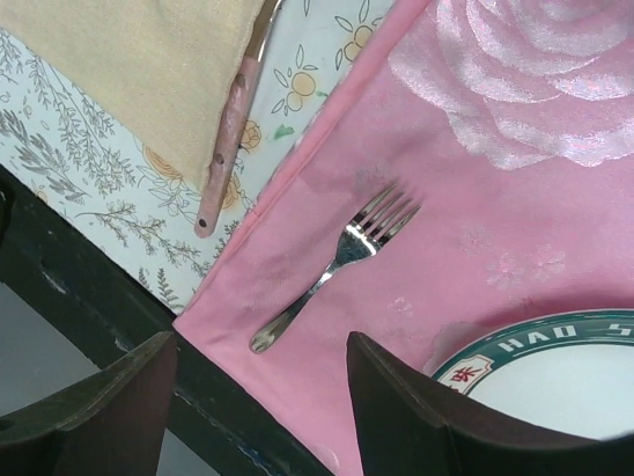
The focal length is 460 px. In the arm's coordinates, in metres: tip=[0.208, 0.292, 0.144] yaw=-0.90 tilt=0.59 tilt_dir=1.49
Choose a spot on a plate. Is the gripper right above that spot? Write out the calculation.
Plate: at (558, 371)
Going straight down, the gripper lands at: (362, 222)
Error right in the picture ~ 0.111 m
Error up in the picture ~ -0.063 m
Picture right, in the arm's axes = (cos(yaw), sin(yaw)) = (cos(-0.90), sin(-0.90)) = (0.622, -0.783)
Picture up, in the arm's axes = (-sin(yaw), cos(yaw)) = (0.783, 0.622)
Move = error right * picture right + error up * picture up = 0.111 * (0.622, -0.783) + (-0.063) * (0.783, 0.622) = (0.020, -0.126) m
New position = tip + move = (0.208, 0.292) + (0.020, -0.126) = (0.228, 0.166) m
Length of the move = sqrt(0.020**2 + (-0.126)**2) = 0.128 m
Lined up (within 0.02 m)? 0.128 >= 0.02, so no
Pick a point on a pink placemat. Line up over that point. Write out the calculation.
Pink placemat: at (496, 109)
Going straight down, the gripper lands at: (362, 222)
Error right in the picture ~ 0.056 m
Error up in the picture ~ 0.062 m
Picture right, in the arm's axes = (cos(yaw), sin(yaw)) = (cos(-0.90), sin(-0.90)) = (0.622, -0.783)
Picture up, in the arm's axes = (-sin(yaw), cos(yaw)) = (0.783, 0.622)
Move = error right * picture right + error up * picture up = 0.056 * (0.622, -0.783) + 0.062 * (0.783, 0.622) = (0.083, -0.005) m
New position = tip + move = (0.208, 0.292) + (0.083, -0.005) = (0.291, 0.287) m
Length of the move = sqrt(0.083**2 + (-0.005)**2) = 0.083 m
Already lined up (within 0.02 m)? 0.083 >= 0.02, so no
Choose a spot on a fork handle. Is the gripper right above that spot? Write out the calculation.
Fork handle: at (270, 332)
Going straight down, the gripper lands at: (362, 222)
Error right in the picture ~ -0.057 m
Error up in the picture ~ -0.089 m
Picture right, in the arm's axes = (cos(yaw), sin(yaw)) = (cos(-0.90), sin(-0.90)) = (0.622, -0.783)
Picture up, in the arm's axes = (-sin(yaw), cos(yaw)) = (0.783, 0.622)
Move = error right * picture right + error up * picture up = -0.057 * (0.622, -0.783) + (-0.089) * (0.783, 0.622) = (-0.105, -0.011) m
New position = tip + move = (0.208, 0.292) + (-0.105, -0.011) = (0.103, 0.281) m
Length of the move = sqrt((-0.105)**2 + (-0.011)**2) = 0.106 m
Lined up (within 0.02 m)? 0.106 >= 0.02, so no
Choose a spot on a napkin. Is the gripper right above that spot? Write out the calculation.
Napkin: at (160, 63)
Going straight down, the gripper lands at: (362, 222)
Error right in the picture ~ -0.126 m
Error up in the picture ~ 0.079 m
Picture right, in the arm's axes = (cos(yaw), sin(yaw)) = (cos(-0.90), sin(-0.90)) = (0.622, -0.783)
Picture up, in the arm's axes = (-sin(yaw), cos(yaw)) = (0.783, 0.622)
Move = error right * picture right + error up * picture up = -0.126 * (0.622, -0.783) + 0.079 * (0.783, 0.622) = (-0.017, 0.148) m
New position = tip + move = (0.208, 0.292) + (-0.017, 0.148) = (0.191, 0.440) m
Length of the move = sqrt((-0.017)**2 + 0.148**2) = 0.149 m
Lined up (within 0.02 m)? 0.149 >= 0.02, so no
